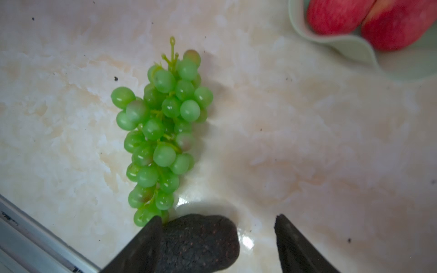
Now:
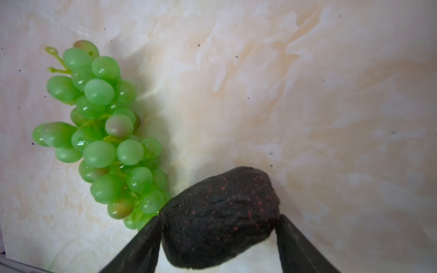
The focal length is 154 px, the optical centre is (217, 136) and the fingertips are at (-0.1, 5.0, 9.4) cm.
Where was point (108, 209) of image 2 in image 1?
[135, 189]
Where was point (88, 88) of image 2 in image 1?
[186, 105]
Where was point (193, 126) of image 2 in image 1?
[222, 169]
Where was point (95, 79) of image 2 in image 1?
[194, 100]
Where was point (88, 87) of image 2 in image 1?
[187, 104]
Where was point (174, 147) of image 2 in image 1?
[198, 169]
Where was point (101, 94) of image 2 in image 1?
[191, 114]
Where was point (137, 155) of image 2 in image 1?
[184, 170]
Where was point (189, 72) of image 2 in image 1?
[243, 137]
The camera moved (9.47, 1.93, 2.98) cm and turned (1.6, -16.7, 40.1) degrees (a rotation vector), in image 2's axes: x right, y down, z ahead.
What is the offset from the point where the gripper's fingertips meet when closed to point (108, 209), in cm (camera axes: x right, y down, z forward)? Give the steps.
In image 1: (135, 189)
Lens distortion: small
Without the rotation = (135, 189) rotated by (-1.6, 16.7, -40.1) degrees = (232, 214)
Disparity in x = 232 − 108 = 124 px
Pixels from centre = 232 − 217 = 15 px
Depth = (focal length × move right − pixels from centre × move ahead) ÷ disparity = (154 × 9.47 − 15 × 2.98) ÷ 124 = (1458.38 − 44.7) ÷ 124 = 1413.68 ÷ 124 = 11.4 cm
Right of the camera ≈ -8.0 cm
Down from the camera ≈ 5.2 cm
From the fingertips = (right, down, depth) − fingertips = (-8.0, 5.2, 11.4) − (-0.1, 5.0, 9.4) = (-7.9, 0.2, 2.0) cm
Would closing now pinch that exact spot? no
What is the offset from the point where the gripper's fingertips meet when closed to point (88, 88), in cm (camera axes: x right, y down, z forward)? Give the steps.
In image 1: (186, 105)
Lens distortion: small
Without the rotation = (186, 105) rotated by (-1.6, 16.7, -40.1) degrees = (217, 121)
Disparity in x = 217 − 88 = 129 px
Pixels from centre = 217 − 217 = 0 px
Depth = (focal length × move right − pixels from centre × move ahead) ÷ disparity = (154 × 9.47 − 0 × 2.98) ÷ 129 = (1458.38 − 0) ÷ 129 = 1458.38 ÷ 129 = 11.3 cm
Right of the camera ≈ -9.5 cm
Down from the camera ≈ -3.3 cm
From the fingertips = (right, down, depth) − fingertips = (-9.5, -3.3, 11.3) − (-0.1, 5.0, 9.4) = (-9.4, -8.3, 1.9) cm
Would closing now pinch that exact spot? no
